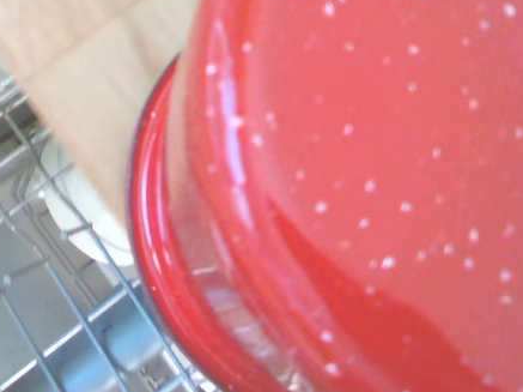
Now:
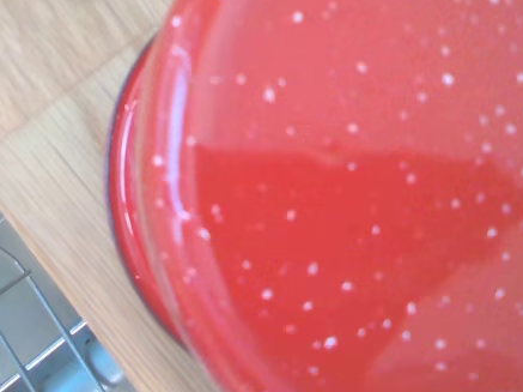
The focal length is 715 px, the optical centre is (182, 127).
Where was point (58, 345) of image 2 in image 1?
[75, 332]
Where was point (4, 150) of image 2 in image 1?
[57, 68]
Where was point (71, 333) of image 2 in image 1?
[89, 320]
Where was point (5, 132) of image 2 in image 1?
[59, 50]
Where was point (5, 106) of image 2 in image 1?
[59, 25]
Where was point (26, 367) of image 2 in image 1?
[44, 353]
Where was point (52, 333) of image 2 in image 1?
[69, 321]
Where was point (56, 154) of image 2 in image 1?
[108, 73]
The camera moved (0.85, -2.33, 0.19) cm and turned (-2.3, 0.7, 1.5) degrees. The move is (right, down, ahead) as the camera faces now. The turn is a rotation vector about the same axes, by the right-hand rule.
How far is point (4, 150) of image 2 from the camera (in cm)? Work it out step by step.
In image 1: (57, 68)
Lens distortion: small
Without the rotation = (57, 68) rotated by (2.3, -0.7, -1.5) degrees = (46, 42)
Parallax in y = 42 − 150 = -108 px
Pixels from centre = 42 − 127 = -85 px
Depth = (focal length × move down − pixels from centre × move ahead) ÷ parallax = (715 × (-2.33) − (-85) × 0.19) ÷ (-108) = (-1665.95 − (-16.15)) ÷ (-108) = -1649.8 ÷ (-108) = 15.3 cm
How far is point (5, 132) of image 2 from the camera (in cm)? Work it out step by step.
In image 1: (59, 50)
Lens distortion: small
Without the rotation = (59, 50) rotated by (2.3, -0.7, -1.5) degrees = (47, 24)
Parallax in y = 24 − 132 = -108 px
Pixels from centre = 24 − 127 = -103 px
Depth = (focal length × move down − pixels from centre × move ahead) ÷ parallax = (715 × (-2.33) − (-103) × 0.19) ÷ (-108) = (-1665.95 − (-19.57)) ÷ (-108) = -1646.38 ÷ (-108) = 15.2 cm
